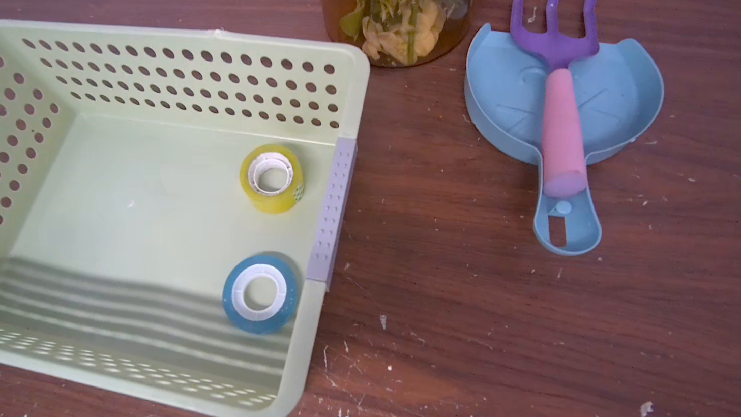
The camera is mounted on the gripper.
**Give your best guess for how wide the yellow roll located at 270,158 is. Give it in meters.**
0.05 meters

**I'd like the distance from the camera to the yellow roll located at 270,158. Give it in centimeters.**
28 centimeters

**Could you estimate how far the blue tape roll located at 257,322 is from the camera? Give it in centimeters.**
25 centimeters

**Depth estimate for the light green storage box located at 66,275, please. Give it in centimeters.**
29 centimeters

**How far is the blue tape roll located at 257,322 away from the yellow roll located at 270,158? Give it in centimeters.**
12 centimeters

